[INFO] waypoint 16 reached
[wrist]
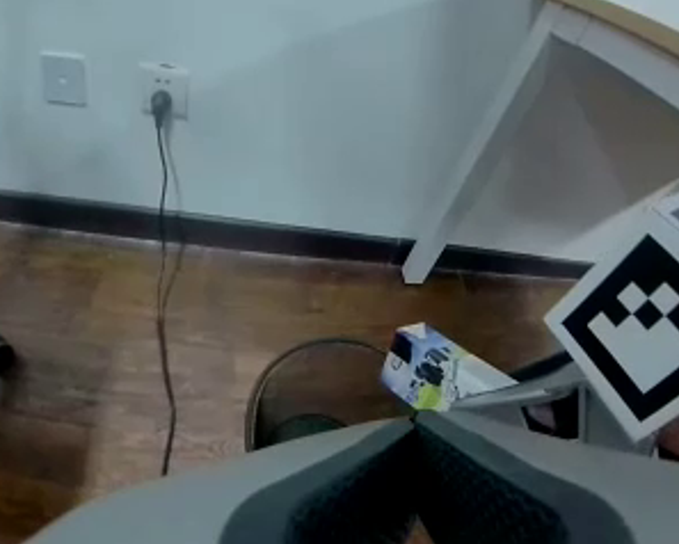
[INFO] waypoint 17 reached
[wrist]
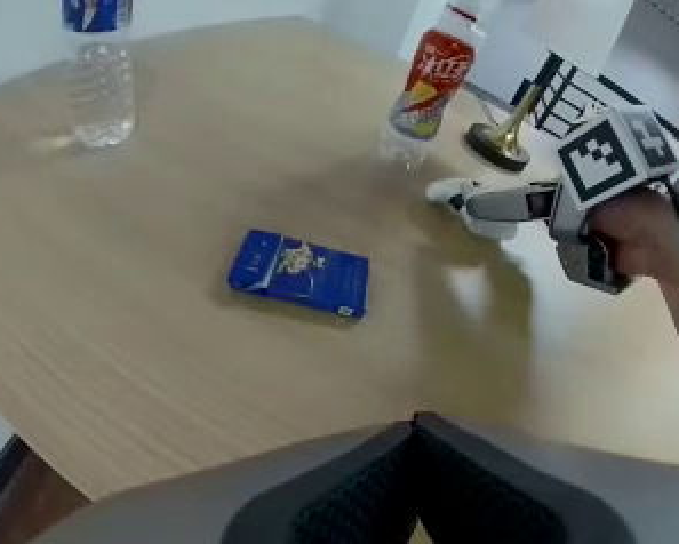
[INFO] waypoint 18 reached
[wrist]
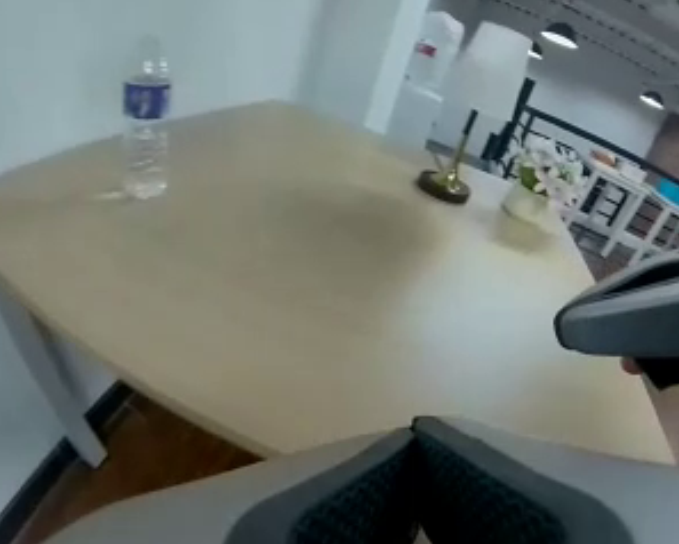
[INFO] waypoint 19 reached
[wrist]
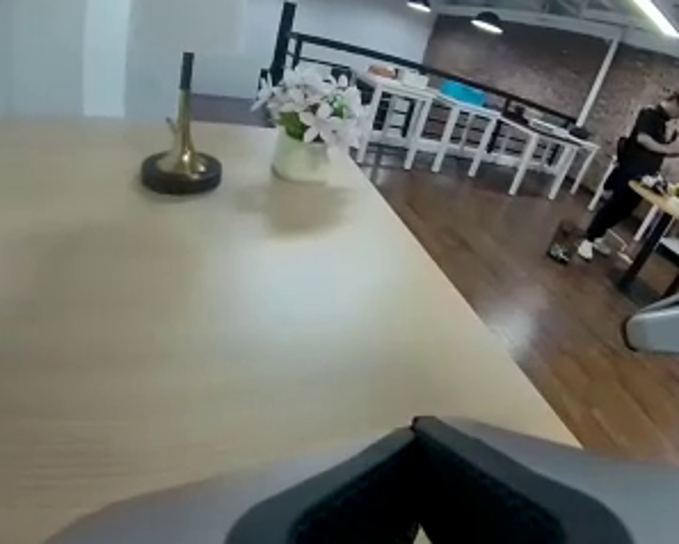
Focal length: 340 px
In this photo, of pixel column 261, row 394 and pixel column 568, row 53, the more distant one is pixel column 568, row 53.
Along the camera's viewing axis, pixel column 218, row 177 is 21.7 inches out.
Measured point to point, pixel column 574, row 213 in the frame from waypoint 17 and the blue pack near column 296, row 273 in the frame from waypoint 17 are 9.3 inches apart.
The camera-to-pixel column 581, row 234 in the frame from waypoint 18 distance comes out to 124.3 inches.
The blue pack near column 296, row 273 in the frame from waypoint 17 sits 10.5 inches from the camera.
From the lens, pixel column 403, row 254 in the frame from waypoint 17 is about 12.9 inches away.
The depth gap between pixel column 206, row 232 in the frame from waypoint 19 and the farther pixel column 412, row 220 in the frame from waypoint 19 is 76.3 inches.
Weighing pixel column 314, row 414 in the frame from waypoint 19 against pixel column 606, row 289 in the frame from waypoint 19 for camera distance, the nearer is pixel column 314, row 414 in the frame from waypoint 19.
